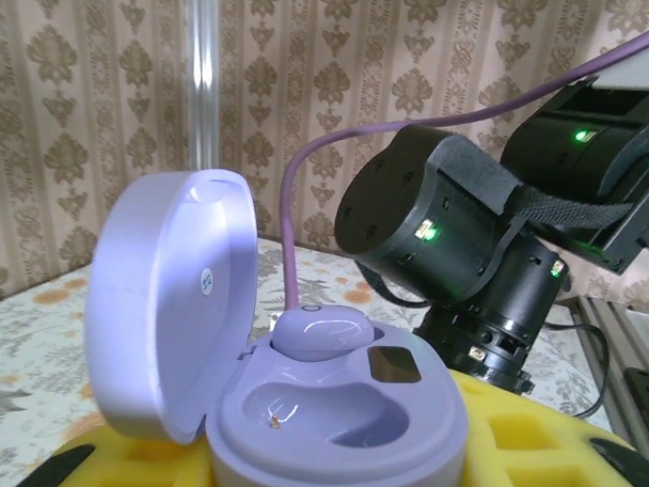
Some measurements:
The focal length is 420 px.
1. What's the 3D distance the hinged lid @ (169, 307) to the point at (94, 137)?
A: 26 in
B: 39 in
A
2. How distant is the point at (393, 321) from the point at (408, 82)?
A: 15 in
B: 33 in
A
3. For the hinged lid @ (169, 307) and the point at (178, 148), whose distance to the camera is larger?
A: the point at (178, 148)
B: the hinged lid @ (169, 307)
A
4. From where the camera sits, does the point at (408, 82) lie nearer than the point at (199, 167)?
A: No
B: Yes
B
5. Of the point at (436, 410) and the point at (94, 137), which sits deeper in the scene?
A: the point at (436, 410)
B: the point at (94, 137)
B
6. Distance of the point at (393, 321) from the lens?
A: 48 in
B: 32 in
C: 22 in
C
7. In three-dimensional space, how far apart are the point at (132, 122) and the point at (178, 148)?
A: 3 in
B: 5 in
B
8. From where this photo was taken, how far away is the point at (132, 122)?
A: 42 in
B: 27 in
B
